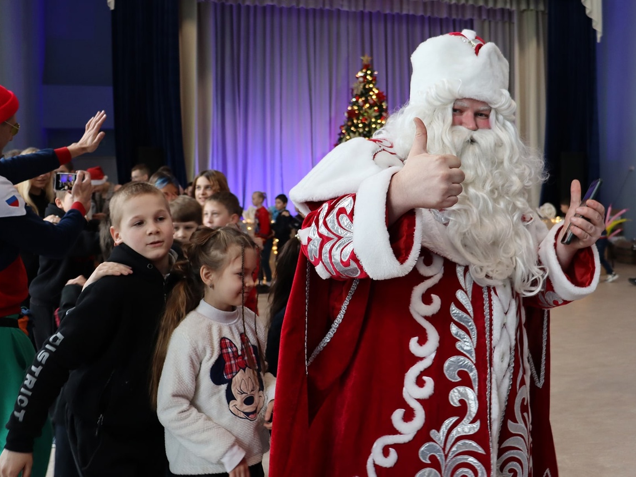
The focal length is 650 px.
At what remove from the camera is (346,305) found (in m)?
1.40

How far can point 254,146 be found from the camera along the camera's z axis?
39.0ft

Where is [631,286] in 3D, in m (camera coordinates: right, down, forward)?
(4.44, 0.68, 9.18)

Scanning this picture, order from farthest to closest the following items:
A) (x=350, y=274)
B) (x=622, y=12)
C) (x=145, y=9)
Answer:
(x=622, y=12)
(x=145, y=9)
(x=350, y=274)

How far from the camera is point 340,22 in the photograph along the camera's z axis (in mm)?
12049

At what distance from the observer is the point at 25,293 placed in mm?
2177

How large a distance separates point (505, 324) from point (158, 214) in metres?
1.10

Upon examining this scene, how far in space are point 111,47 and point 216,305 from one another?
1019cm

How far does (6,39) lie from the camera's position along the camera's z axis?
7.80 meters

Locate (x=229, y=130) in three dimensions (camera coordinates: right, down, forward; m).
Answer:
(-1.58, -1.94, 11.74)

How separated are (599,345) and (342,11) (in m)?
8.48

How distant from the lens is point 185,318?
187 cm

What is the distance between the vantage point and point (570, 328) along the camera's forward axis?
629 centimetres

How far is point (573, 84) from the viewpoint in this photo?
12.4m

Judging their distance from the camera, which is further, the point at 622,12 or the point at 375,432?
the point at 622,12

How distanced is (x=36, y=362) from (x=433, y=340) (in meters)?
1.04

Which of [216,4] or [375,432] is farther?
[216,4]

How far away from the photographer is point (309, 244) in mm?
1309

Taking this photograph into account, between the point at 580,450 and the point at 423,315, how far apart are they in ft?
8.10

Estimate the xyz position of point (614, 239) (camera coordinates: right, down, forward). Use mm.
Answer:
(5570, 11, 12190)

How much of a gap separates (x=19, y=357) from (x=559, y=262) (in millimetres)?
1651

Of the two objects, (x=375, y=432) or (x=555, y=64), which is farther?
(x=555, y=64)

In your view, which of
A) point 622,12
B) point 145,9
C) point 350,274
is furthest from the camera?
point 622,12
